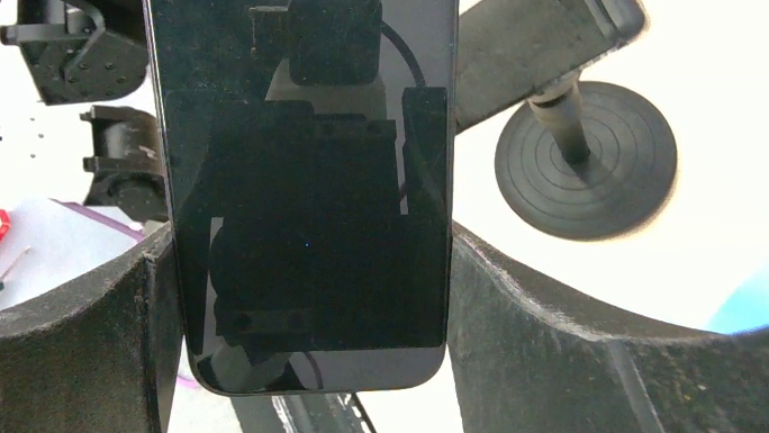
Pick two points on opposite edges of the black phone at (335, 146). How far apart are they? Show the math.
Actual size ~ 7.0 cm
Endpoints: (164, 146), (452, 146)
Size in the image = 452 - 164 = 288 px
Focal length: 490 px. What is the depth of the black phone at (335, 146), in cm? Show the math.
Depth = focal length * actual size / size in the image = 490 * 7.0 / 288 = 11.9 cm
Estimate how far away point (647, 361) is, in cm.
5.1
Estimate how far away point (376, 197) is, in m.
0.122
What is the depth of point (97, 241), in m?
0.626
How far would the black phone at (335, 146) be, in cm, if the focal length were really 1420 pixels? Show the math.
Depth = focal length * actual size / size in the image = 1420 * 7.0 / 288 = 34.5 cm
